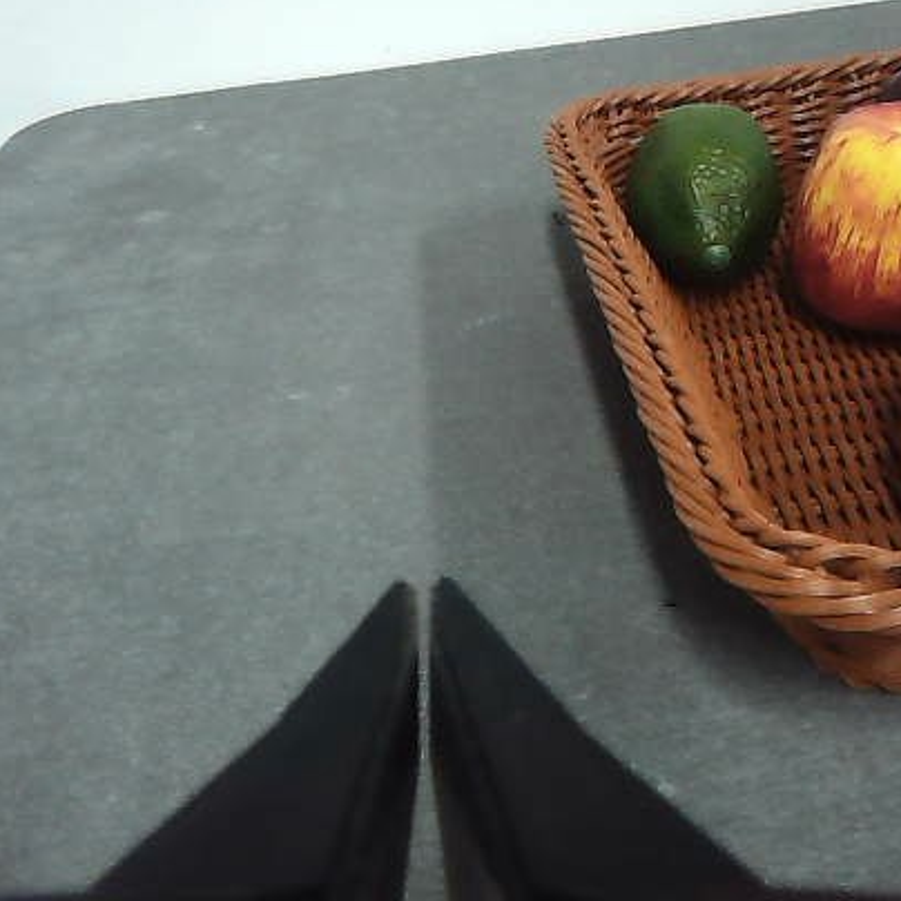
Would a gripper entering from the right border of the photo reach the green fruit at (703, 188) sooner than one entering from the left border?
yes

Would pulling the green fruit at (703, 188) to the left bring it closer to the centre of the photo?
yes

